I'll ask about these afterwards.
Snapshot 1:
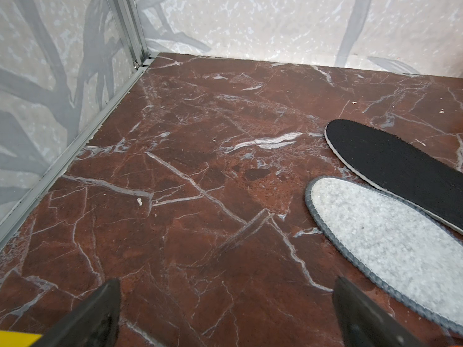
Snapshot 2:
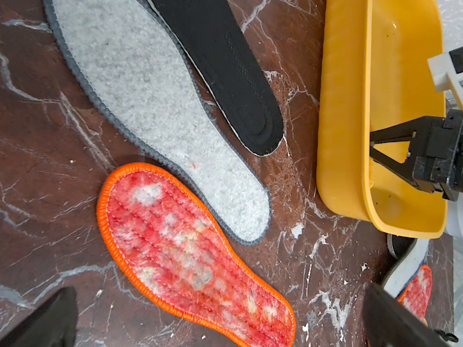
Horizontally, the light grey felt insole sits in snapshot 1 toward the right.
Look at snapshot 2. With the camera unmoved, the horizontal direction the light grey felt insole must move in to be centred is right.
